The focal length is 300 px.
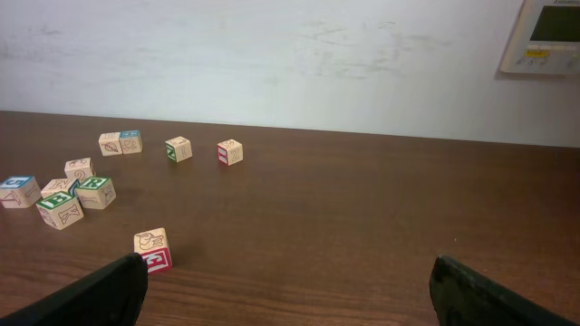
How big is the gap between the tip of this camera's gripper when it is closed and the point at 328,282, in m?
0.221

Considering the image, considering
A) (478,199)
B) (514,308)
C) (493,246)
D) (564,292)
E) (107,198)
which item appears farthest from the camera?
(478,199)

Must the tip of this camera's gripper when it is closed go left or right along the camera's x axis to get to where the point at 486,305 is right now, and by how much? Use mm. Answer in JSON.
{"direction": "right", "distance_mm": 48}

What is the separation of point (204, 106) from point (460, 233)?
523 mm

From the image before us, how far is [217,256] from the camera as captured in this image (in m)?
0.318

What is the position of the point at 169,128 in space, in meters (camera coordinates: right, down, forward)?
(-0.248, -0.072, 0.620)

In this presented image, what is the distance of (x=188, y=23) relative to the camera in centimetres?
55.6

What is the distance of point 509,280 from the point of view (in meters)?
0.304

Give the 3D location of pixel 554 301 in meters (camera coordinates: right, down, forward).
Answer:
(0.259, 0.135, 0.283)

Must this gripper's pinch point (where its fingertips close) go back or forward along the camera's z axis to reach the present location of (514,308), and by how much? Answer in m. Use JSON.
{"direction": "back", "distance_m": 0.033}

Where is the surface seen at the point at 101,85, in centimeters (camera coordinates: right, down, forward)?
(-40.3, -16.6, 63.1)

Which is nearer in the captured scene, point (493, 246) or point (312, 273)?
point (312, 273)

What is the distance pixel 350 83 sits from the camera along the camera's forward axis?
584 millimetres

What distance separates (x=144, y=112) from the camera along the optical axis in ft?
2.143

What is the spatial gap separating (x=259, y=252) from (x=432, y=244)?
204 millimetres

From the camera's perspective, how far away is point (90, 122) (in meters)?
0.629

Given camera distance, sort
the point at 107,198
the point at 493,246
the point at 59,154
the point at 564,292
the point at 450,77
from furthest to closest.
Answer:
the point at 450,77, the point at 59,154, the point at 107,198, the point at 493,246, the point at 564,292

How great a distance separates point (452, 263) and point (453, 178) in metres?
0.453

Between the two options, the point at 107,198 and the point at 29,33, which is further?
the point at 29,33

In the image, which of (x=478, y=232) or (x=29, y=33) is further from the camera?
(x=29, y=33)

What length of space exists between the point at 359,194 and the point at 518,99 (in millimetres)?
410

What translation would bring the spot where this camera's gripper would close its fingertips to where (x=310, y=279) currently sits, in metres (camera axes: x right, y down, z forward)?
(0.023, 0.084, 0.202)

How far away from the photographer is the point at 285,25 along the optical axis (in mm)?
543

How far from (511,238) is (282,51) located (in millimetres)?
469

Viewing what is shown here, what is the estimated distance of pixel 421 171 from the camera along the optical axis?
0.496 metres

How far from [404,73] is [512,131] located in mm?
264

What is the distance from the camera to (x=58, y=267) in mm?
297
